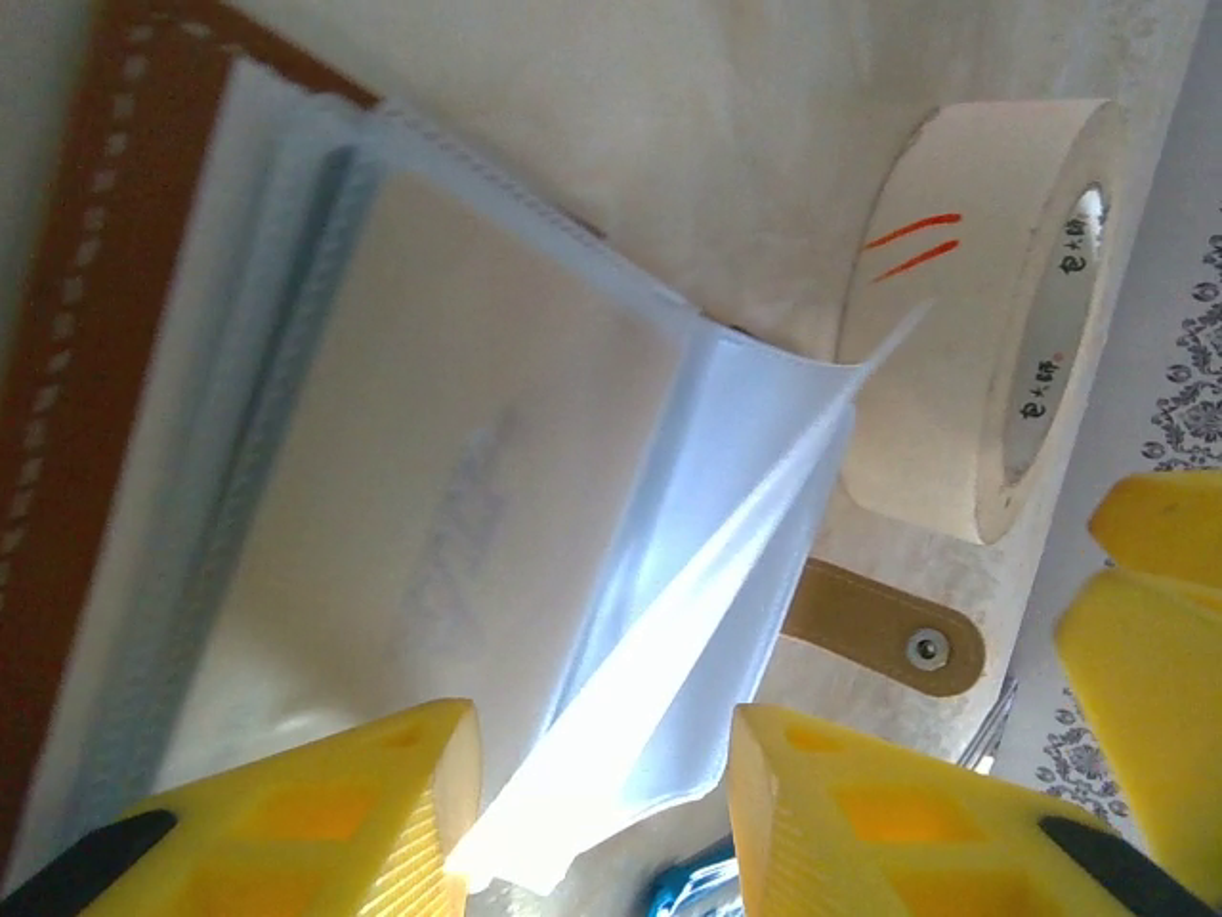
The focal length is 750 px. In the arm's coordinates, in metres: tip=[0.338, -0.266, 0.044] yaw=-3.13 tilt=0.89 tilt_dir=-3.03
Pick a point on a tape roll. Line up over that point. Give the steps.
Tape roll: at (990, 214)
Going straight down, the gripper lands at: (507, 682)
Error right in the picture ≈ 0.127 m
Error up in the picture ≈ 0.058 m
Picture right, in the arm's axes = (cos(yaw), sin(yaw)) = (cos(-3.13), sin(-3.13)) = (-1.000, -0.012)
Picture up, in the arm's axes = (-sin(yaw), cos(yaw)) = (0.012, -1.000)
Move = error right · picture right + error up · picture up = 0.127 · (-1.000, -0.012) + 0.058 · (0.012, -1.000) = (-0.126, -0.060) m
Goal = tip + move = (0.338, -0.266) + (-0.126, -0.060) = (0.212, -0.326) m
Distance to move = √((-0.126)² + (-0.060)²) = 0.140 m
Lined up before the move (within 0.02 m)? 0.140 ≥ 0.02, so no
